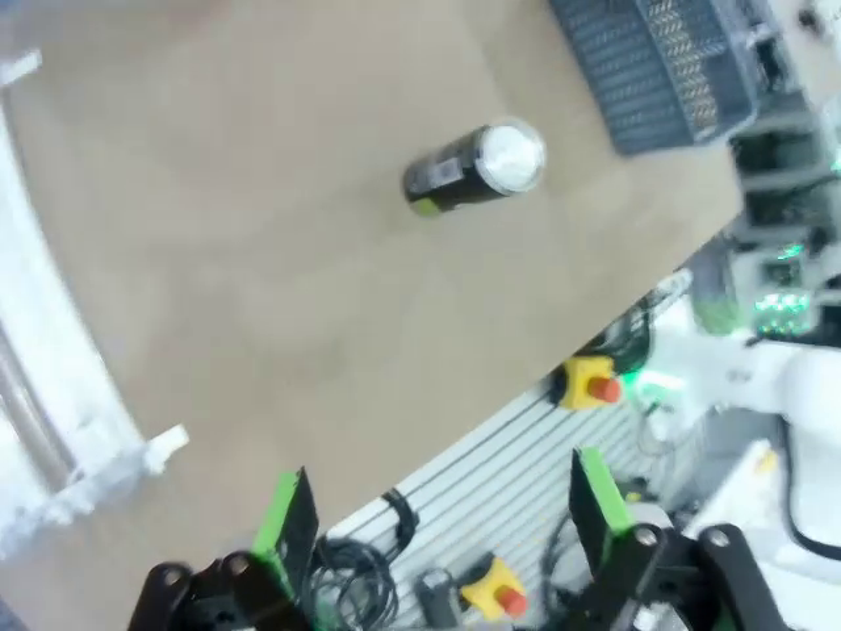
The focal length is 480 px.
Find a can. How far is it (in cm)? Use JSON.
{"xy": [494, 163], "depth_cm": 31.3}
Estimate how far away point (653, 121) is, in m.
0.473
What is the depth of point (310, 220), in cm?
39.8
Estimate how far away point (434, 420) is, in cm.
47.0
